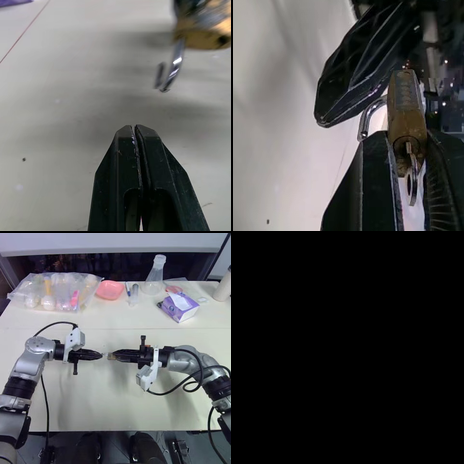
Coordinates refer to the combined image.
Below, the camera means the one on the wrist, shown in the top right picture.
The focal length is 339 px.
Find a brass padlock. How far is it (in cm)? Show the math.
Position in the image: (405, 120)
Endpoints: (387, 123), (424, 122)
Apparent size = sqrt((424 - 387)^2 + (123 - 122)^2) = 37 px
Actual size: about 1.1 cm
Distance = focal length * actual size / apparent size = 339 * 1.1 / 37 = 10.1 cm
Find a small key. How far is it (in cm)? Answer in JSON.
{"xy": [410, 182], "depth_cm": 9.6}
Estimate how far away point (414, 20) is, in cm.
15.3
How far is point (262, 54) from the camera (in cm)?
19.5
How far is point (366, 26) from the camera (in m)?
0.146
